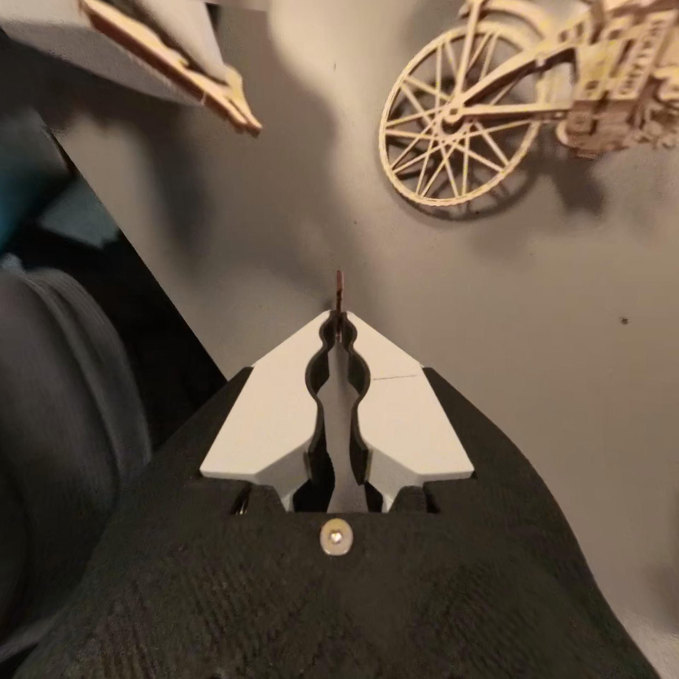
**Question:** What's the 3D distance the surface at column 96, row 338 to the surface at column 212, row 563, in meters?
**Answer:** Approximately 0.275 meters.

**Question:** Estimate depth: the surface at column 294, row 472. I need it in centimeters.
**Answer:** 6.9 centimeters from the camera.

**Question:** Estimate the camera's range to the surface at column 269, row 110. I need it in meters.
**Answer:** Looks like 0.152 meters.

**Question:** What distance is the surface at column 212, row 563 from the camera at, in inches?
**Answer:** Estimated at 1.9 inches.

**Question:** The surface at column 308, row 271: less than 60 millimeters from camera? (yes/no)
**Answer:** no

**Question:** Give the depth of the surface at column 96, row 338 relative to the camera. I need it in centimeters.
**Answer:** 24.5 centimeters from the camera.

